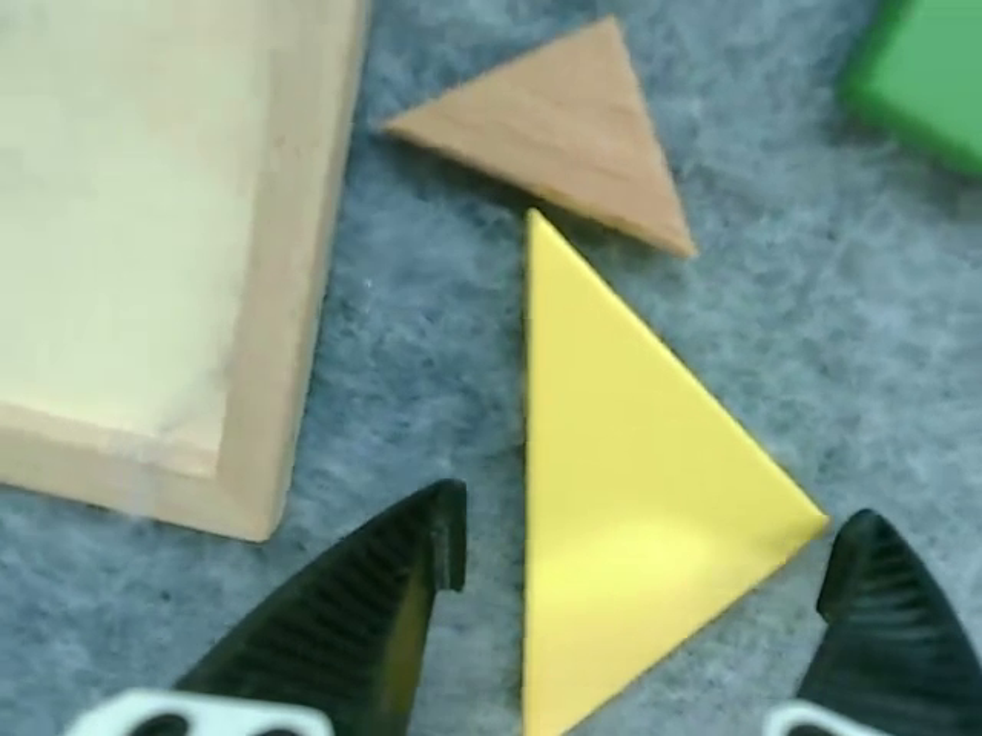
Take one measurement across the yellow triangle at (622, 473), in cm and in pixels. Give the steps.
True size ≈ 4.2 cm
Edges: (527, 473), (788, 475)
Size in pixels = √((788 - 527)² + (475 - 473)²) = 261 px
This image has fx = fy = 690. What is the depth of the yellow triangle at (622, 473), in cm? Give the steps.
Distance from the camera = focal length · true size / size in pixels = 690 · 4.2 / 261 = 11.1 cm
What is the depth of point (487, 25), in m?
0.100
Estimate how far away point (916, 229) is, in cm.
10.7
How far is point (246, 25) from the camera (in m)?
0.097
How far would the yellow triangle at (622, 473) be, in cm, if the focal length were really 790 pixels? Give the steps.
Distance from the camera = focal length · true size / size in pixels = 790 · 4.2 / 261 = 12.7 cm
